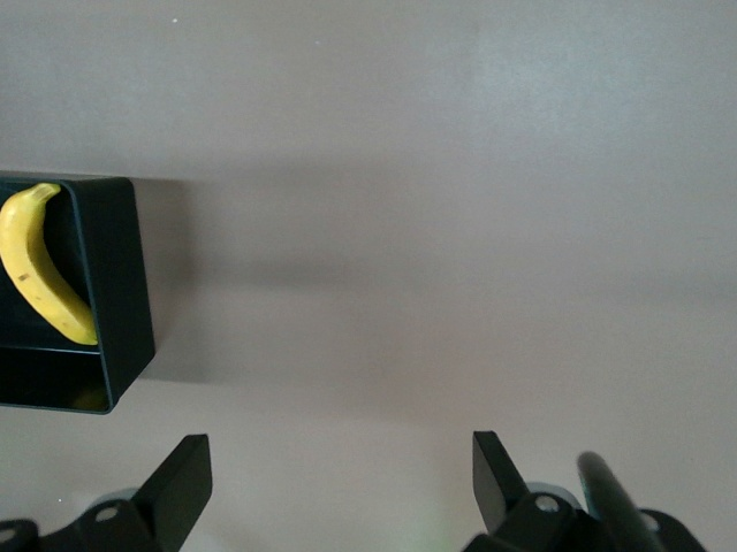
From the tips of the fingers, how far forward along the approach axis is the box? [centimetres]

29.7 cm forward.

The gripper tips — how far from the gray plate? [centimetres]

The camera can't see the gray plate from here.

